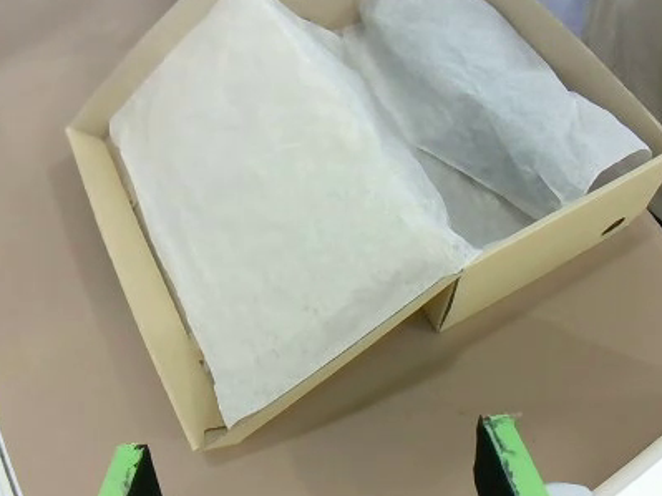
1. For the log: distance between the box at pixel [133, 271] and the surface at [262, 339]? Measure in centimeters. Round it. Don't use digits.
Twelve centimetres
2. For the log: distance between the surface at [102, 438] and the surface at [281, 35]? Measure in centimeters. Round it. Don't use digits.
Thirty-five centimetres
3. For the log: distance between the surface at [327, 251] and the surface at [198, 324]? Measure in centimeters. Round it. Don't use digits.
Thirteen centimetres
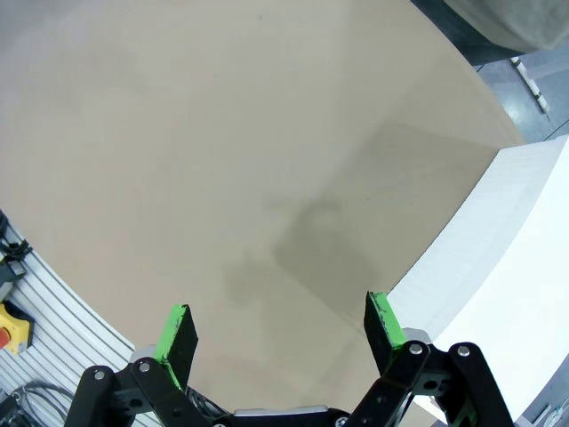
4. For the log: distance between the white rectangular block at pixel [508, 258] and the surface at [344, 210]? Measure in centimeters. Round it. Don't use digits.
Nineteen centimetres
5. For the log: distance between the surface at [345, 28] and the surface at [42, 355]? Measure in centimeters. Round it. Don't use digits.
Seventy-eight centimetres
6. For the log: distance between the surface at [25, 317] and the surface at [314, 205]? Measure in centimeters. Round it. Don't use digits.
Fifty-nine centimetres
